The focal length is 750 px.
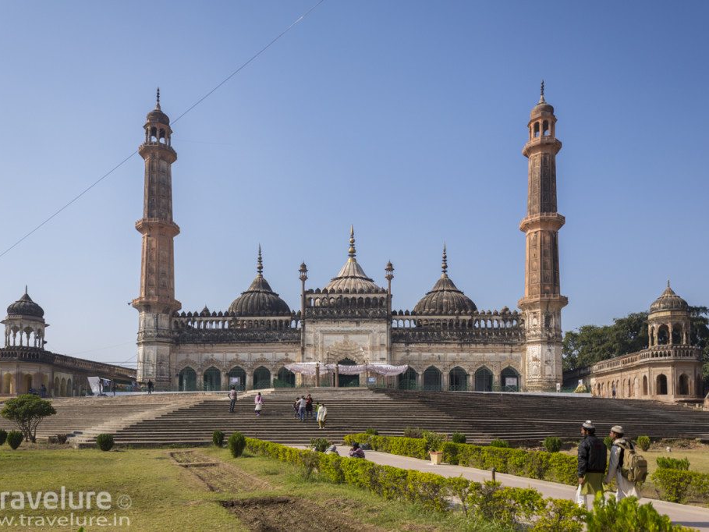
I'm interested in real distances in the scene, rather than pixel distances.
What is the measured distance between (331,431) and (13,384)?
26.9 meters

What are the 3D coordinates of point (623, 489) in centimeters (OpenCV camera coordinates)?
(356, 296, 998)

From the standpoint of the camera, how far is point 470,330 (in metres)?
48.3

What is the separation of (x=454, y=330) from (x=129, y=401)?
21.6m

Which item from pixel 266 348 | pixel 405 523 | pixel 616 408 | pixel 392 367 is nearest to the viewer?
pixel 405 523

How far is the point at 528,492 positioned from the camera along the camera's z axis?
32.3 ft

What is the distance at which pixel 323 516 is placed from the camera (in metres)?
11.3

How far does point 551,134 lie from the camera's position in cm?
4777

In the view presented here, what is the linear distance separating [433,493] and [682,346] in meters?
32.8

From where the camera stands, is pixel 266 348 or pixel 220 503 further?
pixel 266 348

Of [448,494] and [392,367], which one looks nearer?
[448,494]

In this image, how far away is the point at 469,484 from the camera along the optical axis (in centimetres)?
1089

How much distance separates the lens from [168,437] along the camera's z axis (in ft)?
78.9

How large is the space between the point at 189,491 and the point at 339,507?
327cm

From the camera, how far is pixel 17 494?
13.2 m

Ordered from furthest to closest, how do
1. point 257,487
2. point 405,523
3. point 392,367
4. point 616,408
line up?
point 392,367 > point 616,408 > point 257,487 > point 405,523

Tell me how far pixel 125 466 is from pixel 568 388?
3904 centimetres

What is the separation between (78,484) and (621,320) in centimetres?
5119

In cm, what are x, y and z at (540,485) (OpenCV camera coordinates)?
(345, 406, 1393)

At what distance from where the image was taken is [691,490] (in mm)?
12477

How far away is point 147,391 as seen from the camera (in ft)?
146

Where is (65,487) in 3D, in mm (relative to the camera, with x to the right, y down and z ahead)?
(-5333, 4091, 13874)

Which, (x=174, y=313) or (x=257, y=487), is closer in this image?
(x=257, y=487)
